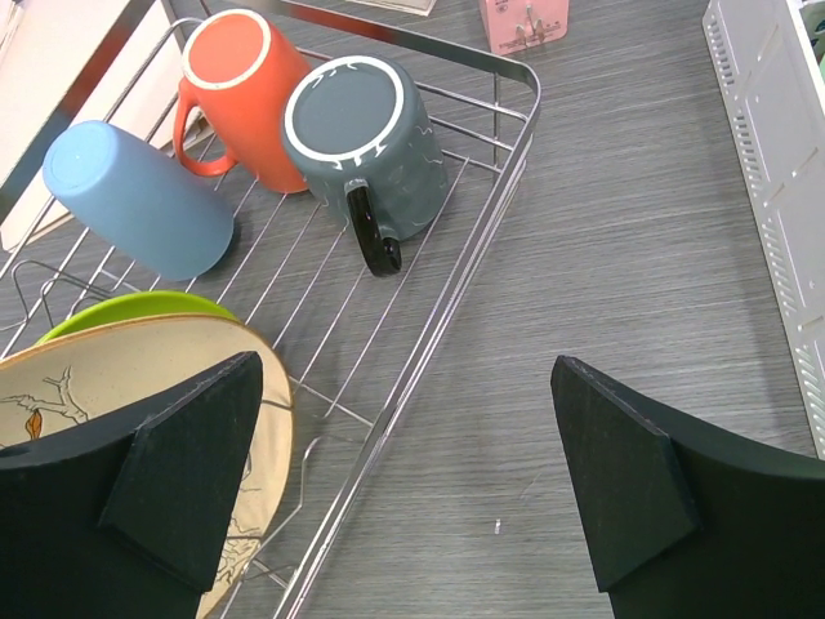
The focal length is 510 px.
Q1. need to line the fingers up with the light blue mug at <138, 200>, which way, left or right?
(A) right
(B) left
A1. B

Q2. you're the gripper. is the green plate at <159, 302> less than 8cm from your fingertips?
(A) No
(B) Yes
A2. A

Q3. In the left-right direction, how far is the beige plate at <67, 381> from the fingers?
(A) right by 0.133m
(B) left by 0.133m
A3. B

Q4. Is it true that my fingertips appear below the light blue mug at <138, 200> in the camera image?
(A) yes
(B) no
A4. A

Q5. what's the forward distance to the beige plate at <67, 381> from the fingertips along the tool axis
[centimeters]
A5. 2.1cm

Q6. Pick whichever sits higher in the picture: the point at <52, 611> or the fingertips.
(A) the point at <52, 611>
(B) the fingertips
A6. B

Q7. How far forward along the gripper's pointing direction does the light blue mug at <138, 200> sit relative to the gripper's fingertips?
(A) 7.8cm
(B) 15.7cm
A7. B

